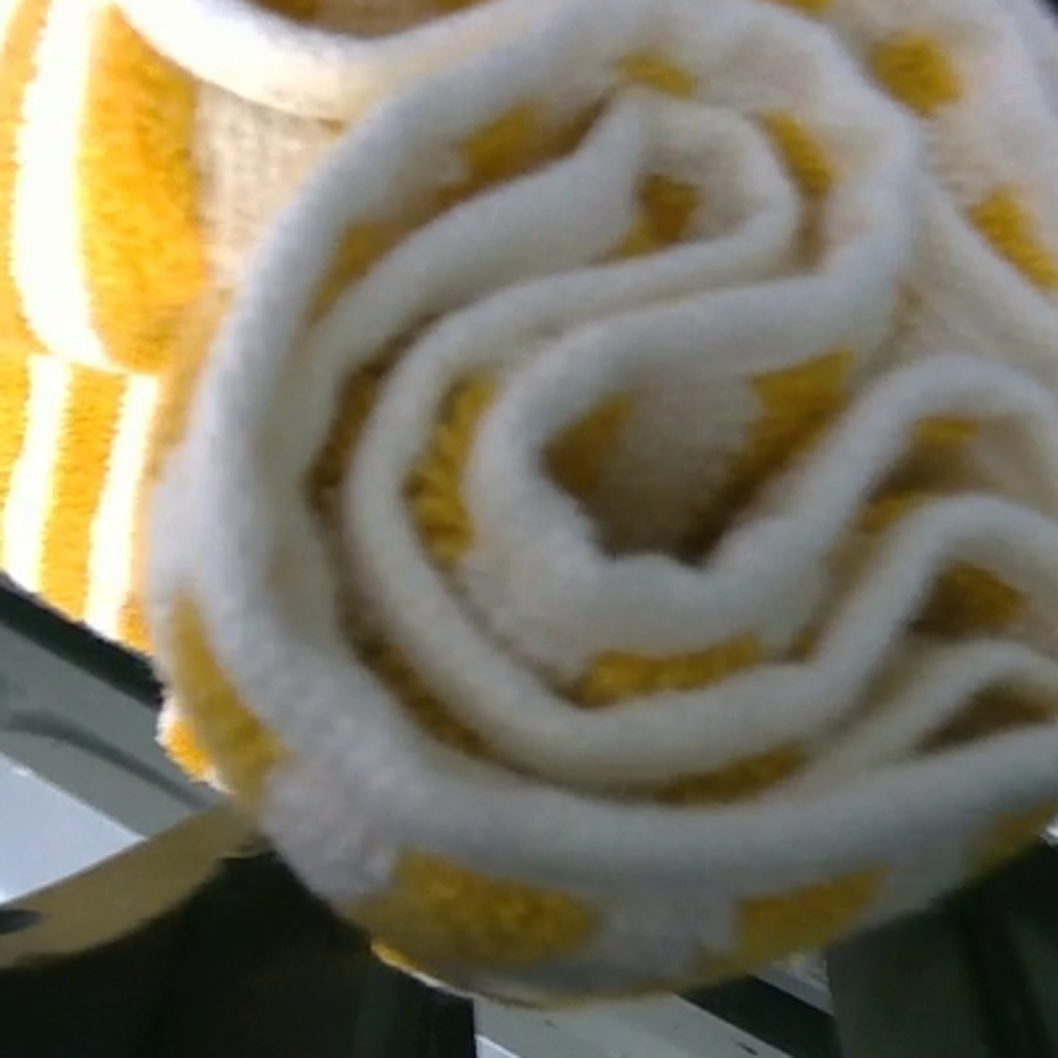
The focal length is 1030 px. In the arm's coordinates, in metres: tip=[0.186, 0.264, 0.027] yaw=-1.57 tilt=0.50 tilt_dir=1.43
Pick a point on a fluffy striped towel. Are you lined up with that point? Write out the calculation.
Fluffy striped towel: at (680, 409)
Going straight down, the gripper lands at: (652, 638)
Error right in the picture ≈ 0.025 m
Error up in the picture ≈ 0.084 m
Picture right, in the arm's axes = (cos(yaw), sin(yaw)) = (cos(-1.57), sin(-1.57)) = (0.001, -1.000)
Picture up, in the arm's axes = (-sin(yaw), cos(yaw)) = (1.000, 0.001)
Move = error right · picture right + error up · picture up = 0.025 · (0.001, -1.000) + 0.084 · (1.000, 0.001) = (0.084, -0.025) m
Target = tip + move = (0.186, 0.264) + (0.084, -0.025) = (0.270, 0.239) m
Distance to move = √(0.084² + (-0.025)²) = 0.088 m
Lined up (within 0.02 m)? 0.088 ≥ 0.02, so no
